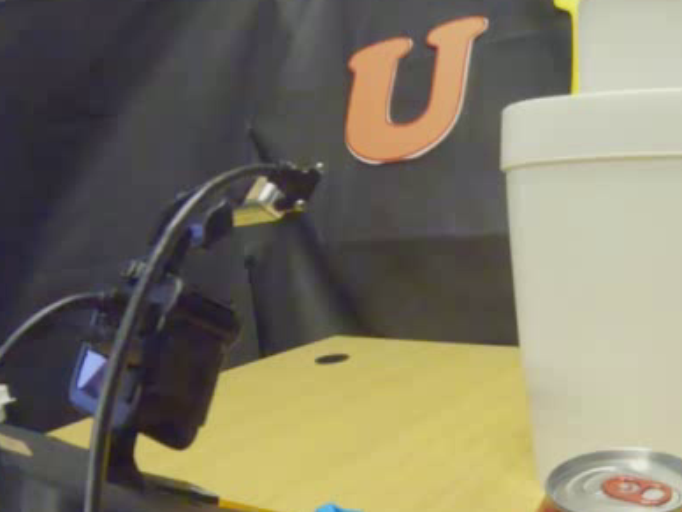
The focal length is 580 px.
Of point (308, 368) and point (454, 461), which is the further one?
point (308, 368)

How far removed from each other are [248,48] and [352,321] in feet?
2.505

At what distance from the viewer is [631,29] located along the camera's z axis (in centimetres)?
44.4

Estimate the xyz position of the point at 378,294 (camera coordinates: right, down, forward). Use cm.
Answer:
(7.1, 8.0, 103.7)

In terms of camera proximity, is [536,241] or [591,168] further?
[536,241]

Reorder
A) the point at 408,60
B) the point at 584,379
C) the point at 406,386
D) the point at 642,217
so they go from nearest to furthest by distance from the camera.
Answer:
the point at 642,217 < the point at 584,379 < the point at 406,386 < the point at 408,60

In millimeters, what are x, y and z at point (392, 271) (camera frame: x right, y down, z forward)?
(94, 33, 1005)

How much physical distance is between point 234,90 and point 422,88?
0.488m

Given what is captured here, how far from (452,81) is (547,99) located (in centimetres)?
64.9

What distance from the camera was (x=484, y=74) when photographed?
2.894 ft

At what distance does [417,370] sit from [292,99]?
2.468 feet

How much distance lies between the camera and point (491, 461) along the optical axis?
0.409 meters

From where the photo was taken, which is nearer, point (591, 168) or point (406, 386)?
point (591, 168)

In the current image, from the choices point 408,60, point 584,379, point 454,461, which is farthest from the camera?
point 408,60

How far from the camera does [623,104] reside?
28.7 cm

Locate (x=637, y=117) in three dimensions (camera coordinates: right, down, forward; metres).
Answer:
(0.157, -0.097, 0.282)

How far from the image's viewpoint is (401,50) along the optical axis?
3.375ft

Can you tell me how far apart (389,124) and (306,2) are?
515 mm

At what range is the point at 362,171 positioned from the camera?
1061 mm

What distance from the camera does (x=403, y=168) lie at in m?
0.987

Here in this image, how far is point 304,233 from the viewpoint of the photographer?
1.179 m

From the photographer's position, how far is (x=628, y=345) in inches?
11.69

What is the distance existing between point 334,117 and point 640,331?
0.938 meters
